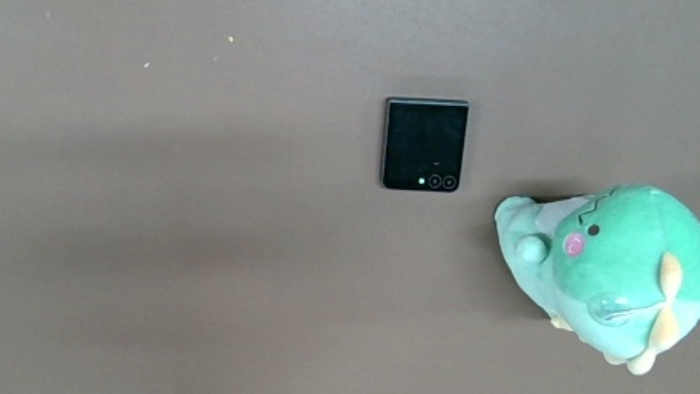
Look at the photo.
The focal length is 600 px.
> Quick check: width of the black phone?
Maybe 7.2 cm.
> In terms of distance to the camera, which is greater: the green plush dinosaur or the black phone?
I think the black phone.
